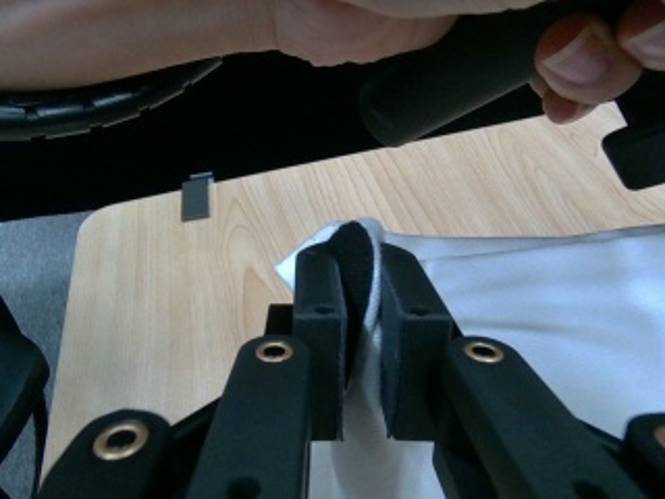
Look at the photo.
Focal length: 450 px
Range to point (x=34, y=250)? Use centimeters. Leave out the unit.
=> 121.6
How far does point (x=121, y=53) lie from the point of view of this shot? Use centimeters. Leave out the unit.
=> 10.1
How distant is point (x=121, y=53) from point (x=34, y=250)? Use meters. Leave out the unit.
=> 1.366
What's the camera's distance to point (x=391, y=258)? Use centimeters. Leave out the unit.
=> 9.9
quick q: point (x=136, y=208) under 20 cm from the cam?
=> Nope.
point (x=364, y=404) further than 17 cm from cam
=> Nope.
